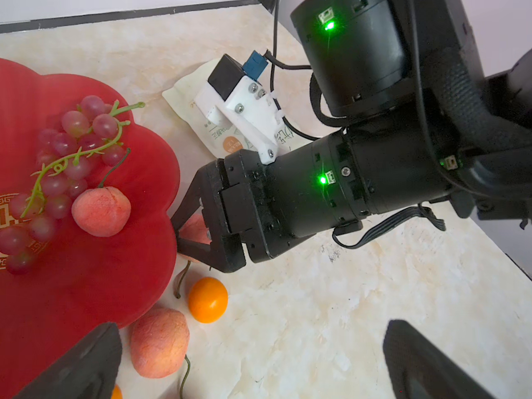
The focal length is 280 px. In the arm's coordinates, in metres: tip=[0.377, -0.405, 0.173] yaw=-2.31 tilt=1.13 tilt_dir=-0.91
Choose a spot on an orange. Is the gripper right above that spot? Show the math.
Orange: at (208, 298)
Spot straight below the gripper: (178, 376)
Gap right in the image ~ 0.013 m
Gap up in the image ~ 0.047 m
Image right, in the arm's axes = (cos(yaw), sin(yaw)) = (cos(-2.31), sin(-2.31)) = (-0.674, -0.739)
Image up, in the arm's axes = (-sin(yaw), cos(yaw)) = (0.739, -0.674)
Move = gap right * image right + gap up * image up = 0.013 * (-0.674, -0.739) + 0.047 * (0.739, -0.674) = (0.026, -0.041) m
New position = tip + move = (0.377, -0.405) + (0.026, -0.041) = (0.403, -0.446) m
Distance to move = sqrt(0.026**2 + (-0.041)**2) = 0.049 m
Lined up (within 0.02 m)? 0.049 >= 0.02, so no
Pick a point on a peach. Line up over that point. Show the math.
Peach: at (160, 333)
Spot straight below the gripper: (178, 376)
Gap right in the image ~ -0.021 m
Gap up in the image ~ 0.020 m
Image right, in the arm's axes = (cos(yaw), sin(yaw)) = (cos(-2.31), sin(-2.31)) = (-0.674, -0.739)
Image up, in the arm's axes = (-sin(yaw), cos(yaw)) = (0.739, -0.674)
Move = gap right * image right + gap up * image up = -0.021 * (-0.674, -0.739) + 0.020 * (0.739, -0.674) = (0.029, 0.002) m
New position = tip + move = (0.377, -0.405) + (0.029, 0.002) = (0.406, -0.403) m
Distance to move = sqrt(0.029**2 + 0.002**2) = 0.029 m
Lined up before the move (within 0.02 m)? 0.029 >= 0.02, so no
